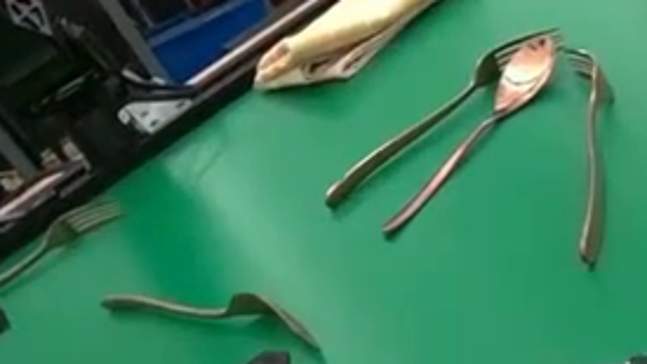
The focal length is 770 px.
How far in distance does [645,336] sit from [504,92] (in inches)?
8.68

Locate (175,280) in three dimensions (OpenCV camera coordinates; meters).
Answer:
(-0.093, 0.063, 0.487)

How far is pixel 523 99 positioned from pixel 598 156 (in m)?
0.09

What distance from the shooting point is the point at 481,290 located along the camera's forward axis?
1.051 feet

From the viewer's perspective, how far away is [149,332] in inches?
17.46

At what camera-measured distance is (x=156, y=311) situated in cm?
46.3

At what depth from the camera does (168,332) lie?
0.43m

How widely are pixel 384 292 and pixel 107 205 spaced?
38.9 centimetres

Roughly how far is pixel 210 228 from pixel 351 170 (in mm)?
121

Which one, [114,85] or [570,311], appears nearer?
[570,311]

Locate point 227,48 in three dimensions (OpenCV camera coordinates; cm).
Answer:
(-36.1, -50.6, 300.5)

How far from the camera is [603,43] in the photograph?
45.5cm

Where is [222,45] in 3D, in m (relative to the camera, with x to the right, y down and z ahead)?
(-0.402, -0.546, 3.185)

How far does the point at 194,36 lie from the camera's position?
3.17m

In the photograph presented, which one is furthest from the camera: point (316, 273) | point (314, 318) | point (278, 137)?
point (278, 137)

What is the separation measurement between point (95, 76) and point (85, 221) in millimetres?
136

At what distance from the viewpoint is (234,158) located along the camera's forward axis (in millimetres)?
619

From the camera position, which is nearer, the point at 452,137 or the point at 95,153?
the point at 452,137

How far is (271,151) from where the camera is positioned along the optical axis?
0.59m

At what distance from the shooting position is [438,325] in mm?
315

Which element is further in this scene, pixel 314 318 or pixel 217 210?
pixel 217 210

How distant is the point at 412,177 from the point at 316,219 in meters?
0.06

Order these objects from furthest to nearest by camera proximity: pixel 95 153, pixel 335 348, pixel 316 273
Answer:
pixel 95 153, pixel 316 273, pixel 335 348
